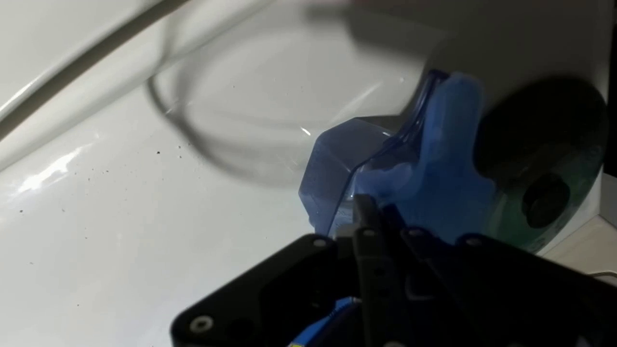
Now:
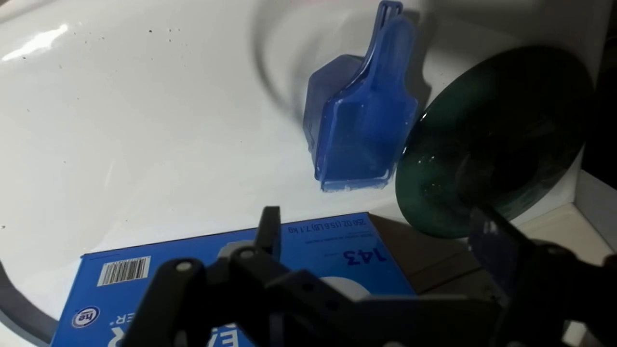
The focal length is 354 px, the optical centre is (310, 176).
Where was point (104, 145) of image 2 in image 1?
[120, 277]
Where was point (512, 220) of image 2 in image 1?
[545, 245]
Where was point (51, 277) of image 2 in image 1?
out of view
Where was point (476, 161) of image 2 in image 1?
[508, 202]
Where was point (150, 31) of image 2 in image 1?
[158, 152]
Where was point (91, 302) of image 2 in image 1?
out of view
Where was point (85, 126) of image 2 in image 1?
[97, 264]
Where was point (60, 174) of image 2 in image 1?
[75, 319]
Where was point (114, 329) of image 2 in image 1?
out of view
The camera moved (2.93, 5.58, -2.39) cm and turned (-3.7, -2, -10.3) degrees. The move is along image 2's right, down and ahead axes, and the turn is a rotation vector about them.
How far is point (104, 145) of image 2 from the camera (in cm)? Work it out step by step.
Match in image 1: (120, 277)
Lens distortion: small
With the camera's turn undone = (120, 277) rotated by (3.7, 2, 10.3) degrees = (125, 218)
Parallax in y = 218 - 145 = 73 px
Pixels from centre = 218 - 176 = 42 px
Depth = (focal length * move down - pixels from centre * move ahead) / parallax = (354 * 5.58 - 42 * (-2.39)) / 73 = (1975.32 - (-100.38)) / 73 = 2075.7 / 73 = 28.4 cm
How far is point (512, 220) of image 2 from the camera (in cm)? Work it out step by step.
Match in image 1: (545, 245)
Lens distortion: small
With the camera's turn undone = (545, 245) rotated by (3.7, 2, 10.3) degrees = (545, 265)
Parallax in y = 265 - 220 = 45 px
Pixels from centre = 265 - 176 = 89 px
Depth = (focal length * move down - pixels from centre * move ahead) / parallax = (354 * 5.58 - 89 * (-2.39)) / 45 = (1975.32 - (-212.71)) / 45 = 2188.03 / 45 = 48.6 cm
